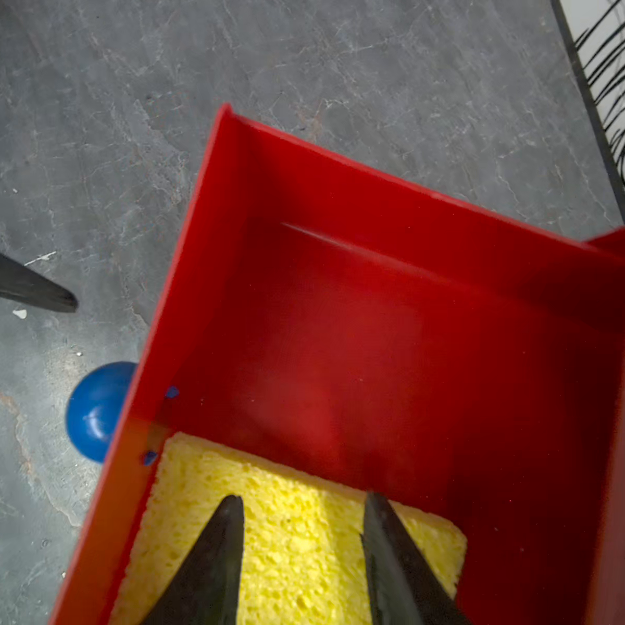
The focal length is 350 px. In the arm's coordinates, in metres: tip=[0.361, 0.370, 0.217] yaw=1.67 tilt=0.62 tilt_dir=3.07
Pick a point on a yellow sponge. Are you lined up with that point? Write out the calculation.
Yellow sponge: pixel (304, 563)
Going straight down, the gripper lands at: (292, 467)
Error right in the image ≈ 0.005 m
Error up in the image ≈ -0.031 m
Image right, in the arm's axes = (cos(yaw), sin(yaw)) = (cos(1.67), sin(1.67)) = (-0.099, 0.995)
Image up, in the arm's axes = (-sin(yaw), cos(yaw)) = (-0.995, -0.099)
Move = error right × image right + error up × image up = 0.005 × (-0.099, 0.995) + (-0.031) × (-0.995, -0.099) = (0.030, 0.008) m
New position = tip + move = (0.361, 0.370) + (0.030, 0.008) = (0.391, 0.378) m
Length of the move = √(0.030² + 0.008²) = 0.031 m
Lined up (within 0.02 m)? 0.031 ≥ 0.02, so no
